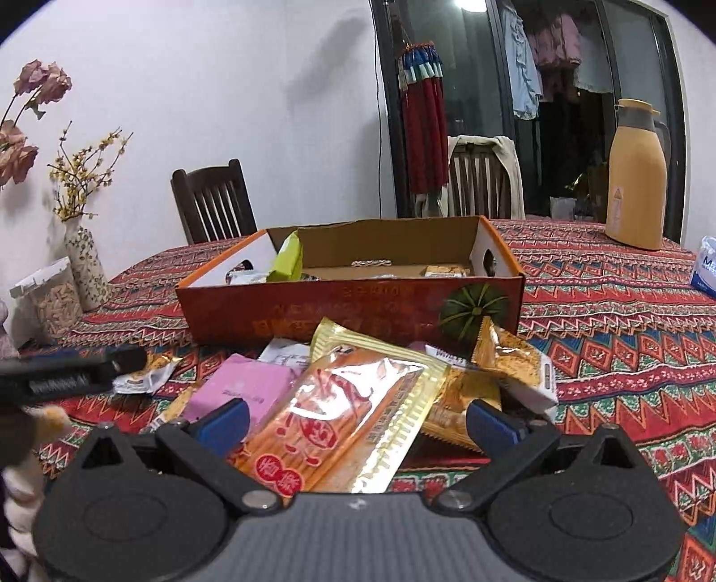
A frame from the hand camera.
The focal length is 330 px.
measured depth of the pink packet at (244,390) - 20.0 centimetres
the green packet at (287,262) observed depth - 33.1 centimetres
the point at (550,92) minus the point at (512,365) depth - 195.9 centimetres
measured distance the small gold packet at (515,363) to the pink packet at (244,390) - 17.2 centimetres
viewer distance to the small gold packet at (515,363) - 19.2 centimetres
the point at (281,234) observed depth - 48.3 centimetres
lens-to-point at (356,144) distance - 174.7 centimetres
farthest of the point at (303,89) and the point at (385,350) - The point at (303,89)
